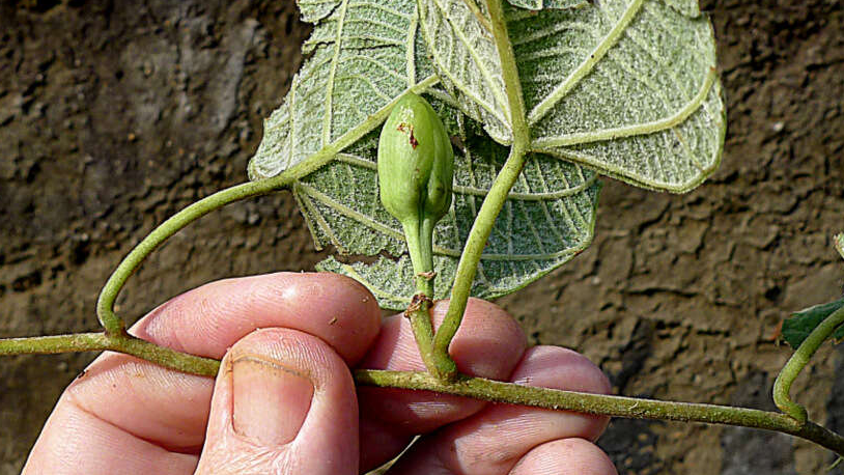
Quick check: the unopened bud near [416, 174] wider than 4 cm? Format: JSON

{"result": false}

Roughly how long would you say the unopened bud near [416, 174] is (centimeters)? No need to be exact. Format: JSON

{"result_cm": 5}

